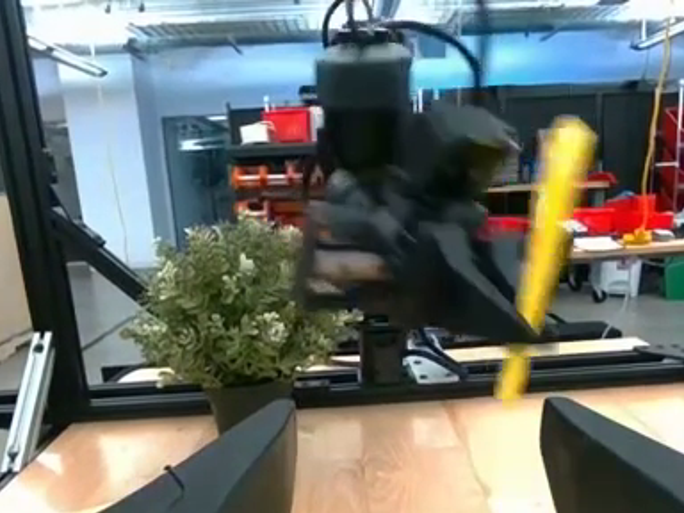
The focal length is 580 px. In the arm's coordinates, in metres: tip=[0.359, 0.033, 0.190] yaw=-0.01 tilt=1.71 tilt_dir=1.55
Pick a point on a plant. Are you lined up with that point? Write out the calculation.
Plant: pixel (236, 312)
Spot straight below the gripper: below the image
Offset right in the image ~ -0.121 m
Offset up in the image ~ 0.366 m
Image right, in the arm's axes = (cos(yaw), sin(yaw)) = (cos(-0.01), sin(-0.01)) = (1.000, -0.010)
Image up, in the arm's axes = (-sin(yaw), cos(yaw)) = (0.010, 1.000)
Move = offset right * image right + offset up * image up = -0.121 * (1.000, -0.010) + 0.366 * (0.010, 1.000) = (-0.117, 0.367) m
New position = tip + move = (0.359, 0.033) + (-0.117, 0.367) = (0.242, 0.400) m
Distance to move = sqrt((-0.117)**2 + 0.367**2) = 0.385 m
Lined up (within 0.02 m)? 0.385 >= 0.02, so no
